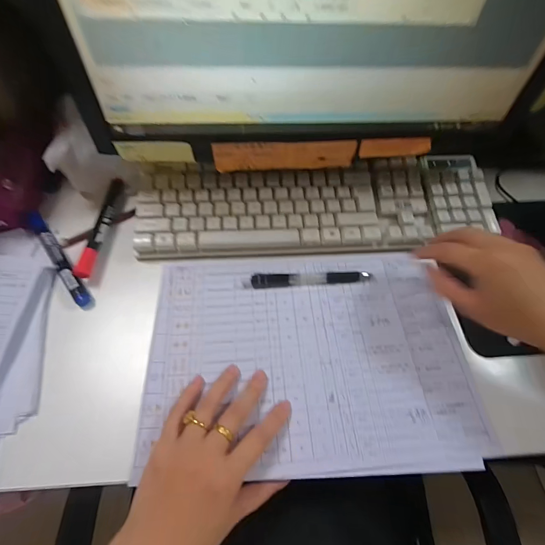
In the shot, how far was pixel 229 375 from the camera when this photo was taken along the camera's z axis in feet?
0.911

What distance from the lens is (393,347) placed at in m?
0.310

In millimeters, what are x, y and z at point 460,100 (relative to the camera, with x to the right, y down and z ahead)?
(190, -173, 305)

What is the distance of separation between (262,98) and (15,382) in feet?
1.164

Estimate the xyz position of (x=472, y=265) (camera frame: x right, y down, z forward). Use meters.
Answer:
(0.178, -0.006, 0.270)

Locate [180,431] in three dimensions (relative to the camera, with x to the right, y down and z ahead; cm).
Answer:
(-7.4, 12.8, 24.5)

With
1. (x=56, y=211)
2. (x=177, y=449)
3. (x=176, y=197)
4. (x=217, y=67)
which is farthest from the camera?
(x=56, y=211)

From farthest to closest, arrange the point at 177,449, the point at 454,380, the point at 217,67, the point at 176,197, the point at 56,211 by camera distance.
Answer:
the point at 56,211 > the point at 176,197 > the point at 454,380 > the point at 217,67 > the point at 177,449

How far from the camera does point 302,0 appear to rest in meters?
0.234

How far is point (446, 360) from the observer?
0.994 ft

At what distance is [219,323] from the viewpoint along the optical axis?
31.7 centimetres

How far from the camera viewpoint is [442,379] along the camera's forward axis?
29.4 cm

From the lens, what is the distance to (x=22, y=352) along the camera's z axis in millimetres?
293

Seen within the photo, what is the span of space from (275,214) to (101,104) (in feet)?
0.659

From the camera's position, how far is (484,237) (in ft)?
0.858

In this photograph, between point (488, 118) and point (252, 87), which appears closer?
point (252, 87)

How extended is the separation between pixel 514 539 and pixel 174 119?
23.42 inches

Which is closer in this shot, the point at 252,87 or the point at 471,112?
the point at 252,87

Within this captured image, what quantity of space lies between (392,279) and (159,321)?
262 millimetres

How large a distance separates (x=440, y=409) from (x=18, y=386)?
39.5cm

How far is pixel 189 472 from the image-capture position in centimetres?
21.8

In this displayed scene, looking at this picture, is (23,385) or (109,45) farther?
(23,385)

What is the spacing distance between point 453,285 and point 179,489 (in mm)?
284
